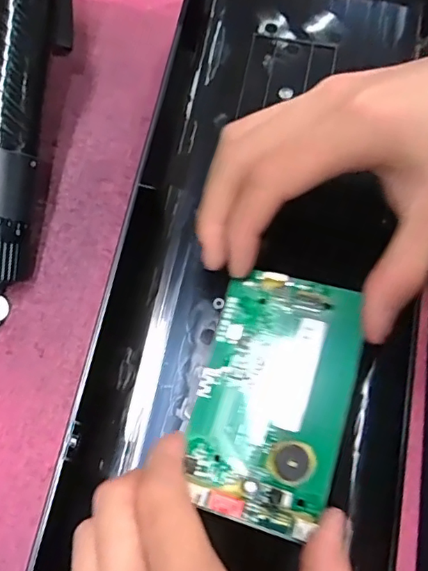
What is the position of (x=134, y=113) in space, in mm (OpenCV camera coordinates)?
(-48, -98, 313)

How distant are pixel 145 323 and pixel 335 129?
0.408 feet

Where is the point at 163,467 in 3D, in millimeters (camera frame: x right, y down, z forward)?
(-19, 67, 188)

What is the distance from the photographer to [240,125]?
0.246 meters

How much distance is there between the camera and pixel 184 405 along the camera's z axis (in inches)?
9.99

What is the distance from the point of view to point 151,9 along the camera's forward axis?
0.342 meters

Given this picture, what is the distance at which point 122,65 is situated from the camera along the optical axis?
327mm

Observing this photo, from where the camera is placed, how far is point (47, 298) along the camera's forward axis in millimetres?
272

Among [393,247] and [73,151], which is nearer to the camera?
[393,247]

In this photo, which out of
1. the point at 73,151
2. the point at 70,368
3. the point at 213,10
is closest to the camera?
the point at 70,368

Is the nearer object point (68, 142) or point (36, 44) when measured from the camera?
point (36, 44)

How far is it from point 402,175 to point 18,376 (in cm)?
19.5

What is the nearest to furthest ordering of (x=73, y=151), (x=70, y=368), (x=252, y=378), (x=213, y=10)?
(x=252, y=378) → (x=70, y=368) → (x=73, y=151) → (x=213, y=10)

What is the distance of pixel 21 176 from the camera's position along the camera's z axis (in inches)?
9.96

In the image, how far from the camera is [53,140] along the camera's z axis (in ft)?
1.014

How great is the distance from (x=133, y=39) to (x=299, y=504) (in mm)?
280

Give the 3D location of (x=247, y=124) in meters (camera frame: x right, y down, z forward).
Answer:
(0.013, -0.069, 0.243)

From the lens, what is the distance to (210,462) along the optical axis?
8.53 inches

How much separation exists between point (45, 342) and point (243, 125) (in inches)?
5.54

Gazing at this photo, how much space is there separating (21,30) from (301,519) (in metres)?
0.243

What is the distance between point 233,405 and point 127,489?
63 mm

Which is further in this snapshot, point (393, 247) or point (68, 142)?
point (68, 142)

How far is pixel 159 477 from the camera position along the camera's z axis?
0.601ft
